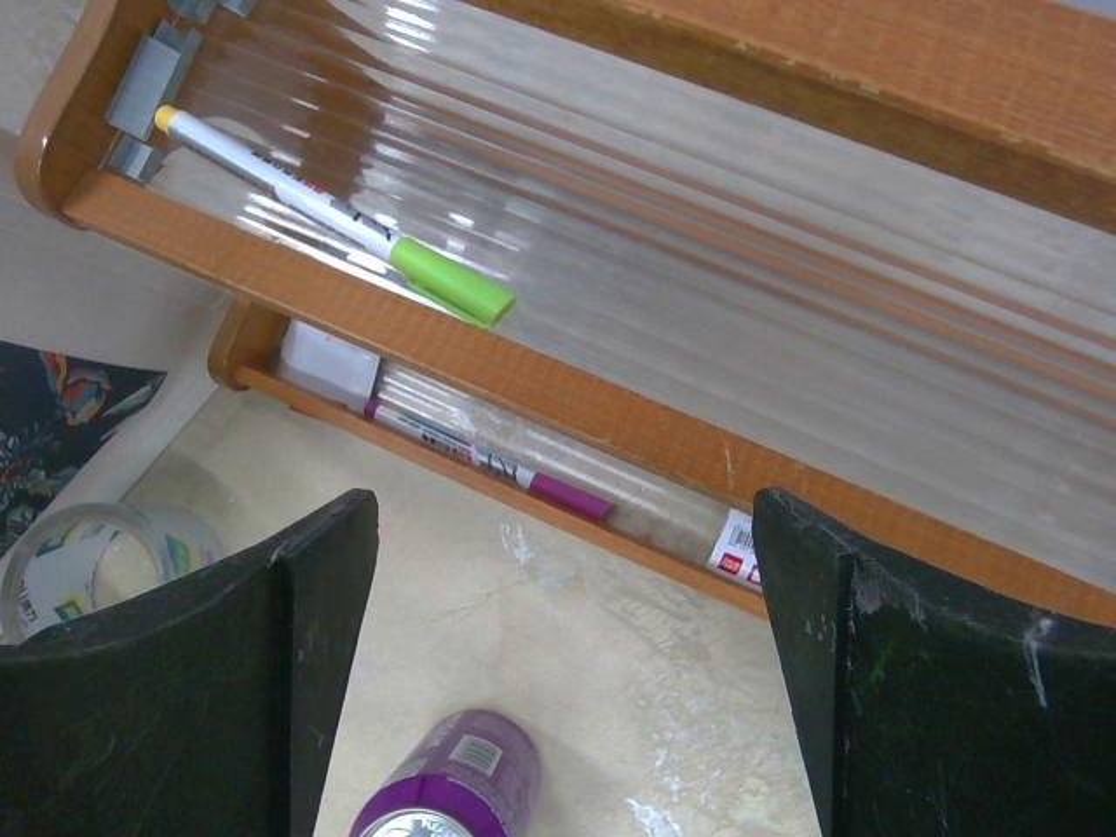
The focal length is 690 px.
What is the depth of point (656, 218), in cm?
37.9
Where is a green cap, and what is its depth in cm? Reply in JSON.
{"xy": [455, 286], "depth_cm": 21.3}
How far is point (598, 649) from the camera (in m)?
0.359
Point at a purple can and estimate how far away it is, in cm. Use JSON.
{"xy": [466, 783], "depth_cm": 26.4}
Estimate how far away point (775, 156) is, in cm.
37.7
